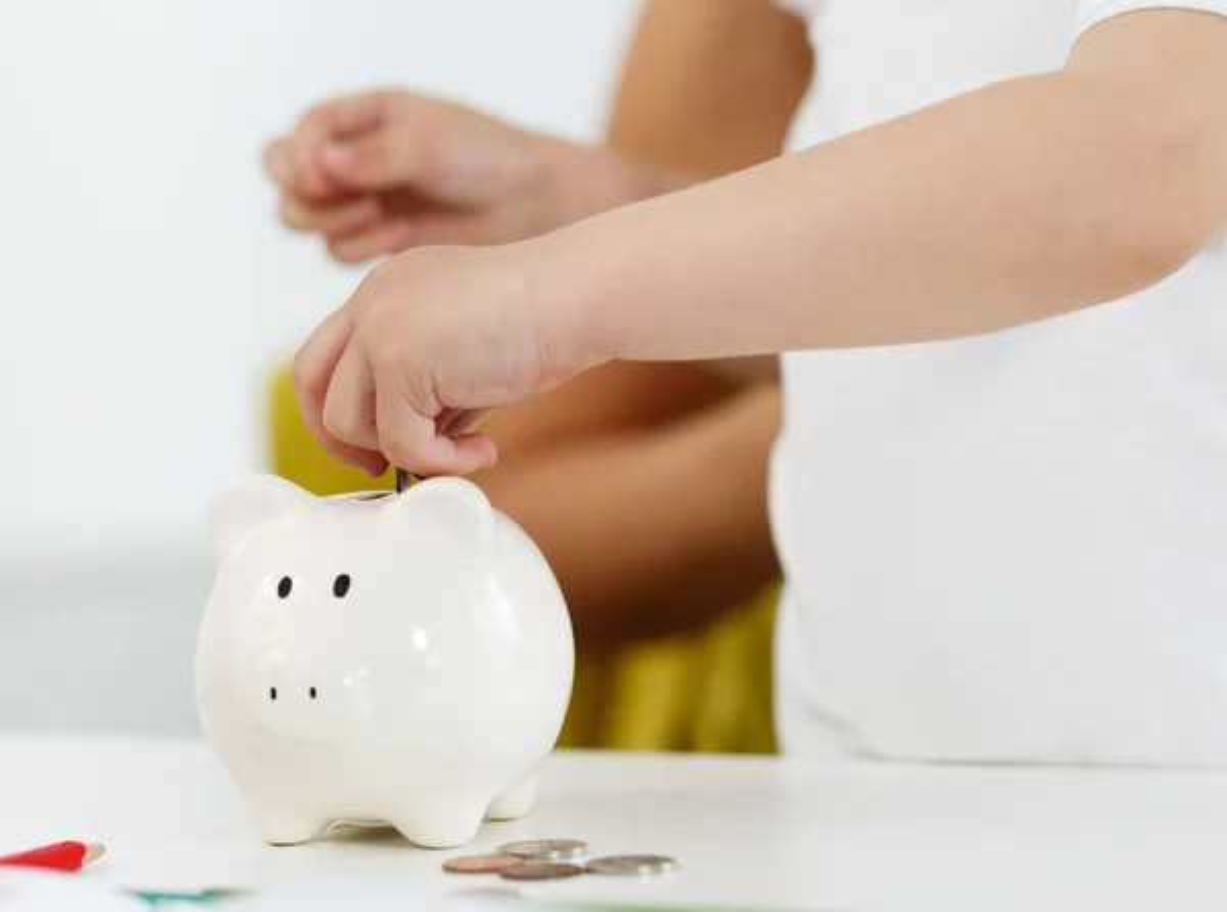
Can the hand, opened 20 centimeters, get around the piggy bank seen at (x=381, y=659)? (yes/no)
yes

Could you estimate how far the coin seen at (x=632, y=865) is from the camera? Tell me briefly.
Maybe 68.4 centimeters.

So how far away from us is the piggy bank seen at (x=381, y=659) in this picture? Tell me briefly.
72.7 centimeters or so.

